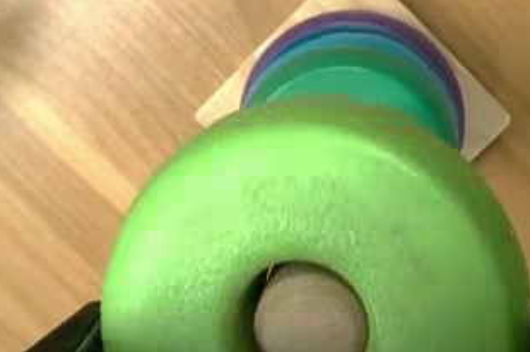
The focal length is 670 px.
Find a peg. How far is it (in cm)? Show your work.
Location: (310, 325)
Opposite edges: (258, 299), (364, 351)
Size in pixels = sqrt((364 - 258)^2 + (351 - 299)^2) = 118 px
Actual size: about 1.5 cm
Distance = focal length * actual size / size in pixels = 670 * 1.5 / 118 = 8.5 cm
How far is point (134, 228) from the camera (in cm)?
8.4
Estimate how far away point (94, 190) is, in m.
0.276
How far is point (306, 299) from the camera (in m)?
0.083
